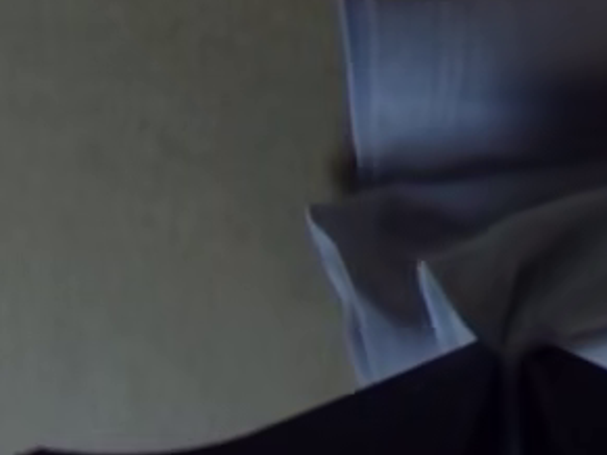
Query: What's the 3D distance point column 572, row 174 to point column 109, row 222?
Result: Around 11.6 centimeters, point to point.
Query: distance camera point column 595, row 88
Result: Looks like 15.7 centimeters.
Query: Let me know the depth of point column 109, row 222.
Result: About 18.4 centimeters.
